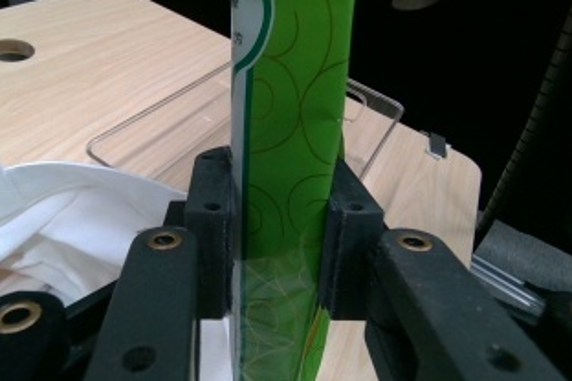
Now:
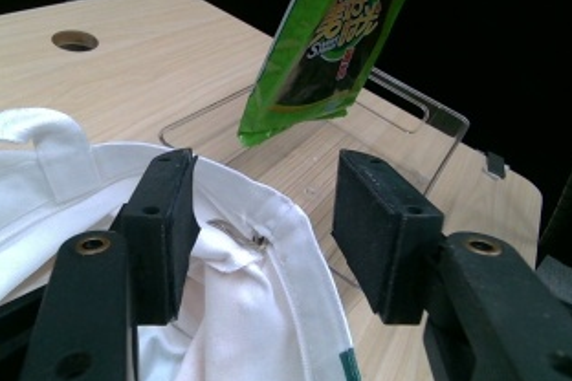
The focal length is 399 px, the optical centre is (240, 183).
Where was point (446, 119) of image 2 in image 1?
[381, 107]
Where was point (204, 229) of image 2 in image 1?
hidden
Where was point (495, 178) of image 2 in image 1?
[437, 158]
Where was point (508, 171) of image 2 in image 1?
[449, 150]
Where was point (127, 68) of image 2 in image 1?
[66, 75]
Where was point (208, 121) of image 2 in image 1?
[151, 124]
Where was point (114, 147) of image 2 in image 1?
[29, 168]
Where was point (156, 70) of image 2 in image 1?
[97, 75]
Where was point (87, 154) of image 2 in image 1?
[1, 177]
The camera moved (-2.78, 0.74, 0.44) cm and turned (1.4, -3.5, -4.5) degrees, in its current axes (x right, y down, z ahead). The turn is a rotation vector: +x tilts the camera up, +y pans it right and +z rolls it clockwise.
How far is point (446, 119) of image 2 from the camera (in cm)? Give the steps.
In image 1: (381, 107)
Lens distortion: small
With the camera's turn undone = (381, 107) rotated by (-1.4, 3.5, 4.5) degrees = (414, 128)
Shift in x = 414 - 446 = -32 px
Pixels from centre = 414 - 240 = 174 px
Depth = (focal length * move right - pixels from centre * move ahead) / shift = (399 * (-2.78) - 174 * 0.44) / (-32) = (-1109.22 - 76.56) / (-32) = -1185.78 / (-32) = 37.1 cm
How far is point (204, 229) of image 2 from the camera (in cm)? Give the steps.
In image 1: hidden, so can't triangulate
Depth ~ 21.1 cm
